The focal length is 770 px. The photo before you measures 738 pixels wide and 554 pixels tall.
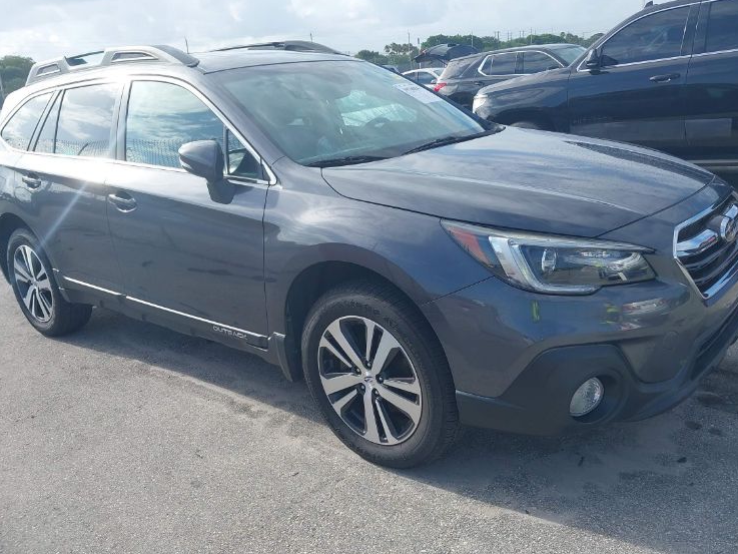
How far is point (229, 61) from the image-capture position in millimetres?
4114

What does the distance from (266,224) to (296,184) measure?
0.22m

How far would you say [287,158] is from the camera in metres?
3.46

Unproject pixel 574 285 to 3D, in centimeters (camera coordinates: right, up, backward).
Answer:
(72, -3, -269)

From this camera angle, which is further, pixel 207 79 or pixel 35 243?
pixel 35 243

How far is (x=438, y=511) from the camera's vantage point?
2948mm

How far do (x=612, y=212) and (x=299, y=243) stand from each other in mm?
1262

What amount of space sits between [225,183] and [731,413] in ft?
8.19

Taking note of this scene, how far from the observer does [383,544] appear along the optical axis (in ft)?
9.15

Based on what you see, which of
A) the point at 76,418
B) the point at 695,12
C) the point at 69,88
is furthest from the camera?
the point at 695,12

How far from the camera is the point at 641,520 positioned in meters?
2.77

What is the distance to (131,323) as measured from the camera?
217 inches

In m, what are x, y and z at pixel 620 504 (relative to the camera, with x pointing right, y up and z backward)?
(0.93, -0.84, -2.87)

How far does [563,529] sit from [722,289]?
1.11 m

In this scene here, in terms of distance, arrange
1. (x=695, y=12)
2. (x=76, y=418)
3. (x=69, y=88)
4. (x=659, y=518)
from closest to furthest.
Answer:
(x=659, y=518)
(x=76, y=418)
(x=69, y=88)
(x=695, y=12)

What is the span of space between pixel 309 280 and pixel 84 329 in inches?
108

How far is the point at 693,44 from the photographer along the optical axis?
7.05 meters

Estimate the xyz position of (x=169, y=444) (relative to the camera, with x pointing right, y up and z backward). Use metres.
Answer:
(-0.94, -0.79, -3.67)

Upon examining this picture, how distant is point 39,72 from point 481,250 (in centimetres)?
397

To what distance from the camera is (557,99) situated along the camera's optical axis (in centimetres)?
789

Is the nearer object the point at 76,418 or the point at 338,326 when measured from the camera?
the point at 338,326

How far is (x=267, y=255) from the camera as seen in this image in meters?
3.39

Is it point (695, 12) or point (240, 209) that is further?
point (695, 12)
